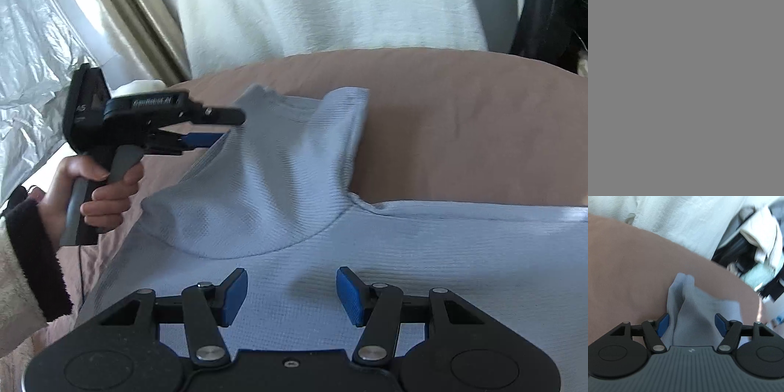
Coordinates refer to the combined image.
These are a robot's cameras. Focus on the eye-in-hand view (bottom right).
The distance between the lens and pixel [620, 246] is 7 in.
Looking at pixel [775, 288] and pixel [769, 306], the one further back is pixel [769, 306].
The scene depth at pixel [645, 252] is 9 in.
In camera coordinates, pixel [600, 264] has a depth of 6 in.
Pixel [760, 350] lies at roughly 2 in from the camera.
Measured from the camera, pixel [742, 243] is 27 in away.
